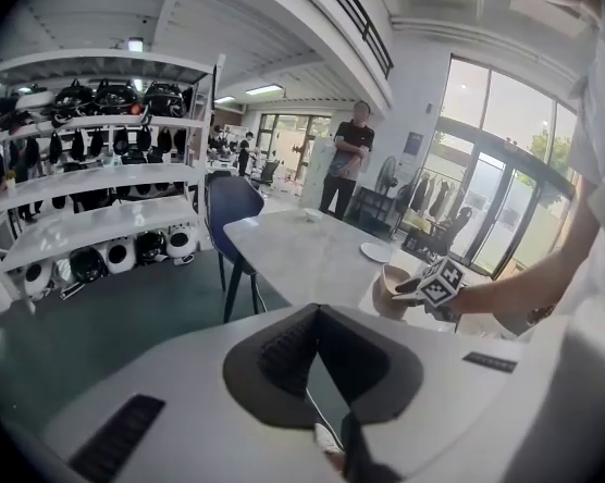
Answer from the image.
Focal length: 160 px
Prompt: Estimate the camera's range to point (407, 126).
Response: ~253.4cm

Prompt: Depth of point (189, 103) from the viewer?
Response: ~114.7cm

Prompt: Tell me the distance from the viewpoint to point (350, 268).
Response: ~59.5cm

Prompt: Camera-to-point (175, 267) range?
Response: ~128.6cm

